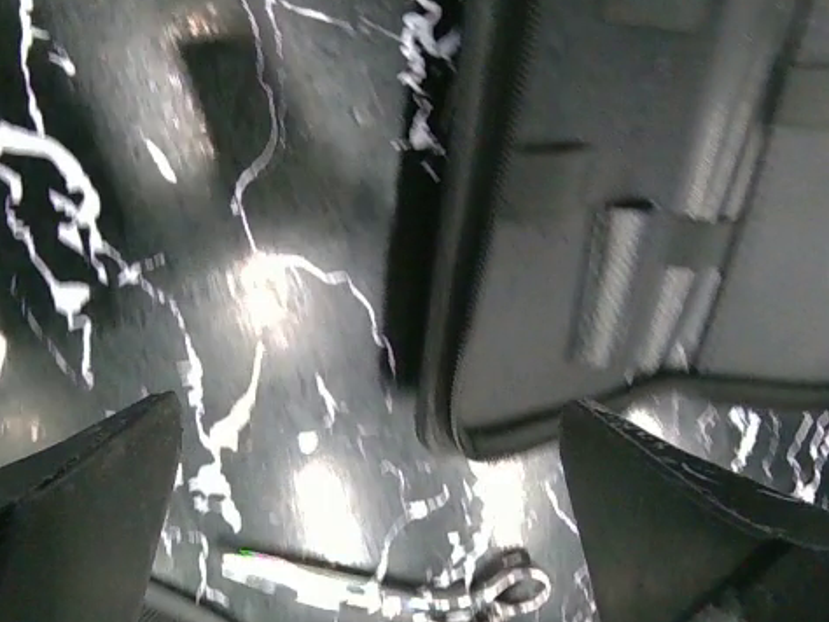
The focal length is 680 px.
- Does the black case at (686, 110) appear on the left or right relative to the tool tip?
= right
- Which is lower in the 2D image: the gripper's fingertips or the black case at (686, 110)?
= the gripper's fingertips
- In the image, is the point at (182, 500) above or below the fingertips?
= below
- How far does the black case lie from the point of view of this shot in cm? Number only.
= 20
